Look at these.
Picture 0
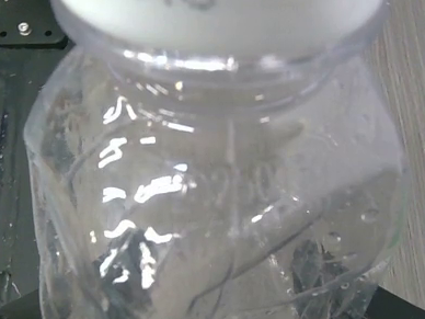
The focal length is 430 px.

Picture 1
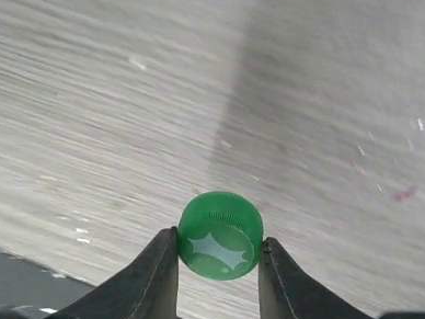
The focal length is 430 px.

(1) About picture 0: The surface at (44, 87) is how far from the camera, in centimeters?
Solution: 38.8
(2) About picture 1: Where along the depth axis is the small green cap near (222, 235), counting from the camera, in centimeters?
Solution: 13.4
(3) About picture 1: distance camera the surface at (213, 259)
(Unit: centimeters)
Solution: 13.7
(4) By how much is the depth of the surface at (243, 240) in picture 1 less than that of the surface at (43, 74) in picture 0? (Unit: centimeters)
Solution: 25.6
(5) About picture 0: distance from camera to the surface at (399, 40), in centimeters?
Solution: 39.6
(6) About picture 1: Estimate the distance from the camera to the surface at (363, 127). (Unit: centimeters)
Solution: 17.2
